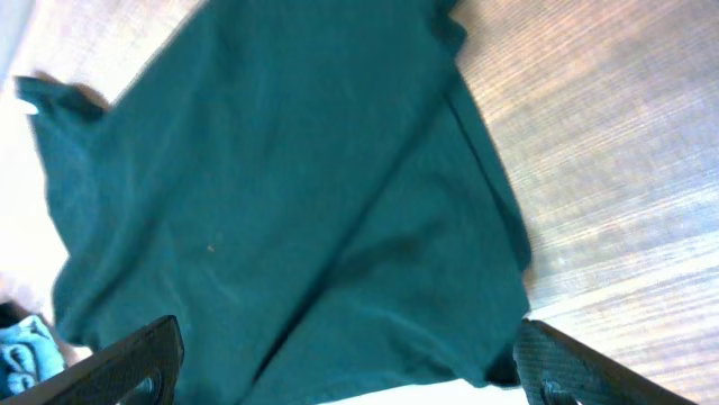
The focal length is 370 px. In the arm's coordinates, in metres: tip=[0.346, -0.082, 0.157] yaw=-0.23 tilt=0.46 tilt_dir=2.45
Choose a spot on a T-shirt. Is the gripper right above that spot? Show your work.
T-shirt: pixel (285, 209)
Going straight down, the gripper lands at: (459, 202)
Gap right in the image: about -0.142 m
Gap up in the image: about -0.023 m
Image right, in the arm's axes = (cos(yaw), sin(yaw)) = (cos(-0.23), sin(-0.23)) = (0.974, -0.228)
Image up, in the arm's axes = (-sin(yaw), cos(yaw)) = (0.228, 0.974)
Move = gap right * image right + gap up * image up = -0.142 * (0.974, -0.228) + (-0.023) * (0.228, 0.974) = (-0.144, 0.010) m
New position = tip + move = (0.346, -0.082) + (-0.144, 0.010) = (0.202, -0.072) m
Distance to move = sqrt((-0.144)^2 + 0.010^2) = 0.144 m
Lined up (within 0.02 m)? 0.144 >= 0.02, so no
